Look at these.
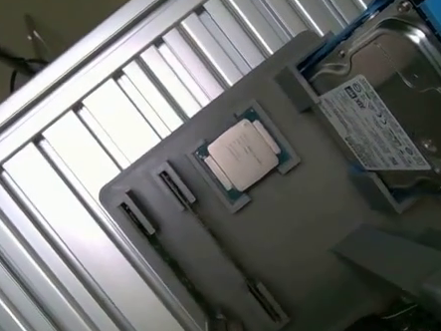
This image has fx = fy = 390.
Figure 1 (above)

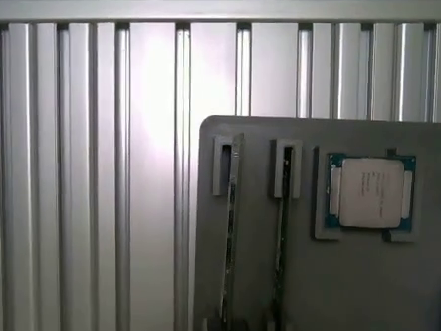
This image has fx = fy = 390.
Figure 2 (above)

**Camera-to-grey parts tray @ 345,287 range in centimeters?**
Approximately 25 cm.

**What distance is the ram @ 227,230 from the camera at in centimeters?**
Approximately 25 cm.

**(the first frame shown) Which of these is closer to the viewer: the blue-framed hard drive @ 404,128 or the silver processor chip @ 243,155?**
The blue-framed hard drive.

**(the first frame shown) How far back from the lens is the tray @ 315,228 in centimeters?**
Approximately 30 cm.

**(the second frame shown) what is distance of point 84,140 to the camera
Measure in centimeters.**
Approximately 26 cm.

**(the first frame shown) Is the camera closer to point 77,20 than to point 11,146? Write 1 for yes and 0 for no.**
0

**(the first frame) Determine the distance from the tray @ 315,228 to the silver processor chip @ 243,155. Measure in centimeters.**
Approximately 8 cm.

